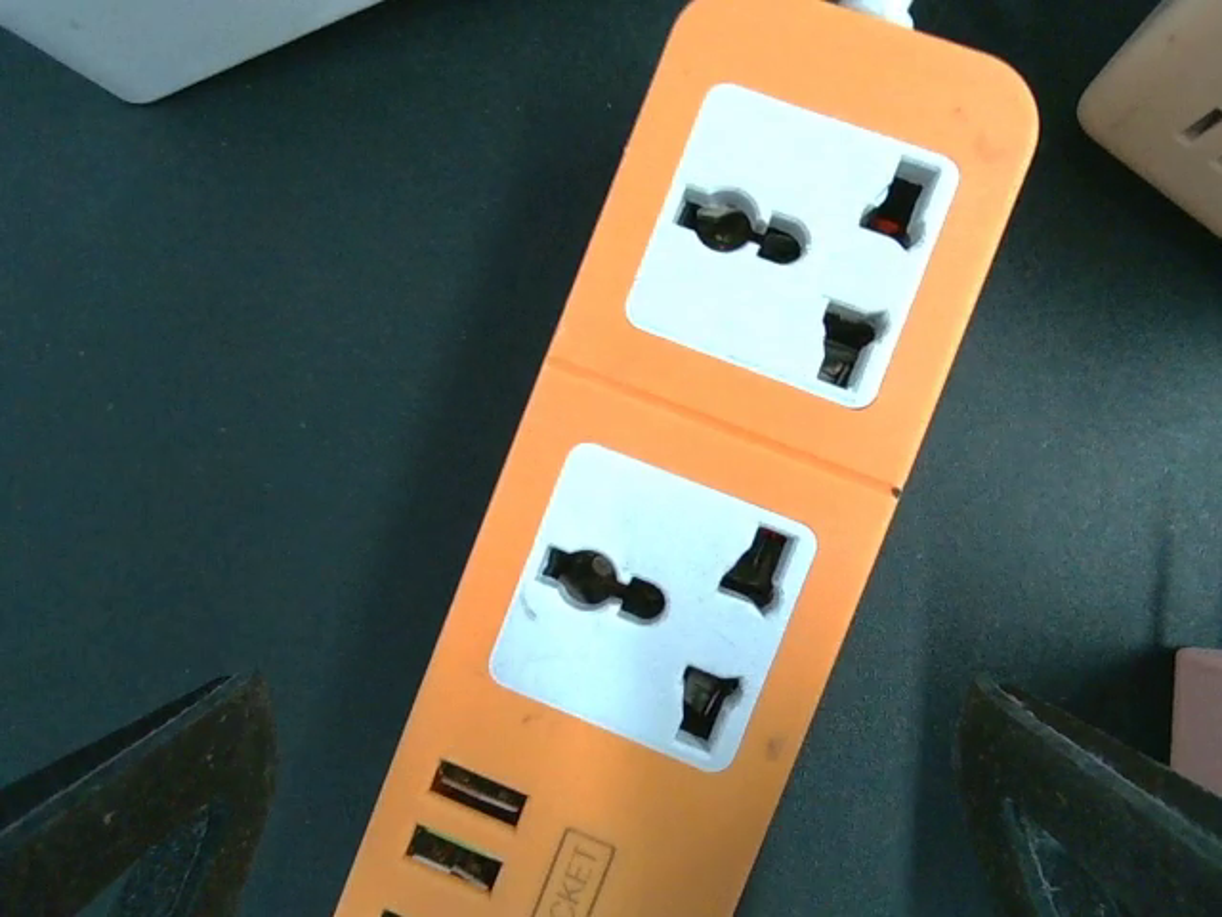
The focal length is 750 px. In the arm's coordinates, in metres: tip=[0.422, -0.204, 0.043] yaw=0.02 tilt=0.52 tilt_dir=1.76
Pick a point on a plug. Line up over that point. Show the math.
Plug: at (1152, 109)
Spot straight below the gripper: (618, 722)
Gap right in the image ≈ 0.078 m
Gap up in the image ≈ 0.086 m
Image right, in the arm's axes = (cos(yaw), sin(yaw)) = (cos(0.02), sin(0.02)) = (1.000, 0.020)
Image up, in the arm's axes = (-sin(yaw), cos(yaw)) = (-0.020, 1.000)
Move = gap right × image right + gap up × image up = 0.078 × (1.000, 0.020) + 0.086 × (-0.020, 1.000) = (0.076, 0.088) m
Target = tip + move = (0.422, -0.204) + (0.076, 0.088) = (0.498, -0.116) m
Distance to move = √(0.076² + 0.088²) = 0.116 m
Lined up before the move (within 0.02 m)? 0.116 ≥ 0.02, so no
